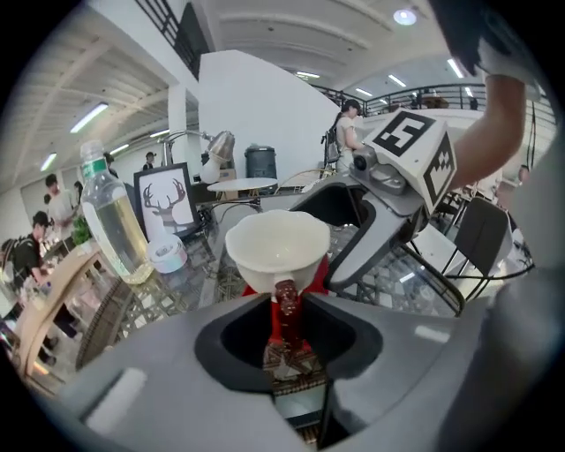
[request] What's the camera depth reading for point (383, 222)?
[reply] Around 0.3 feet.
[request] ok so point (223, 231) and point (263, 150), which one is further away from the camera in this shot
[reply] The farther one is point (263, 150).
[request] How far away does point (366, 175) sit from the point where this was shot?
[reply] It's roughly 0.4 feet from the lens.
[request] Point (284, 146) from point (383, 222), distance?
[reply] Just about 10.2 feet.
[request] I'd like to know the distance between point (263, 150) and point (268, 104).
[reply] Approximately 4.0 feet.
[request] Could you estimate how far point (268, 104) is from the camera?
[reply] About 7.3 feet.
